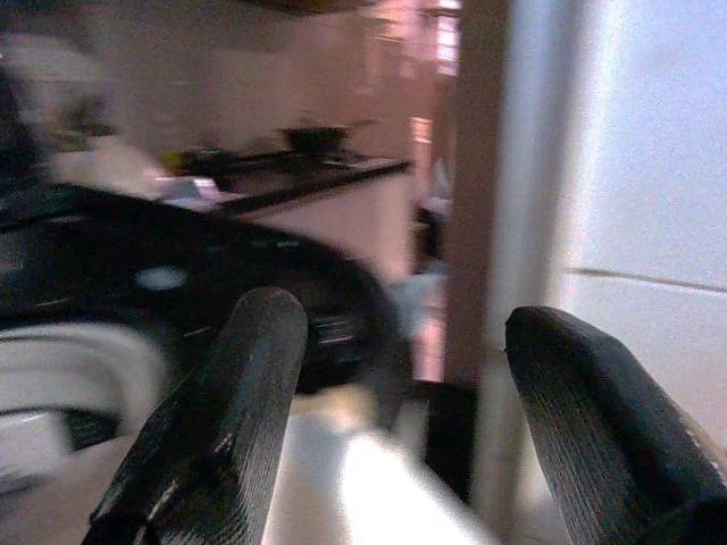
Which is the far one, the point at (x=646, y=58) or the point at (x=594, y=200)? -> Looks like the point at (x=594, y=200).
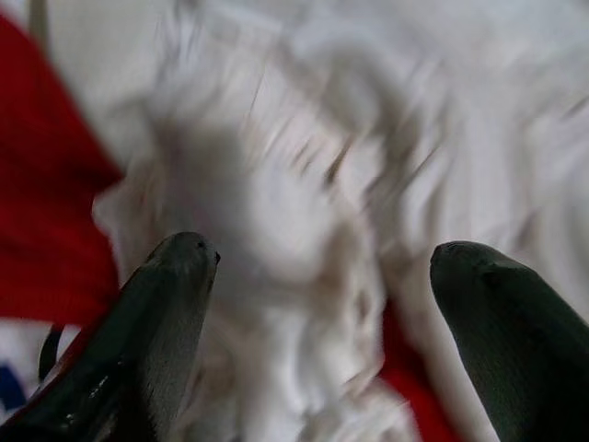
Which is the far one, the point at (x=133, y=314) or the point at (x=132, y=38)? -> Looks like the point at (x=132, y=38).
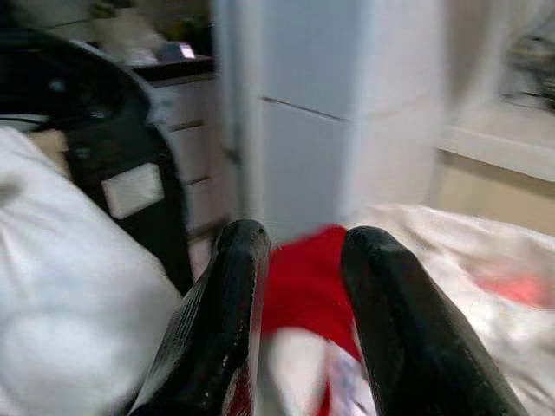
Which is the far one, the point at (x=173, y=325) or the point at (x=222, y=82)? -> Looks like the point at (x=222, y=82).
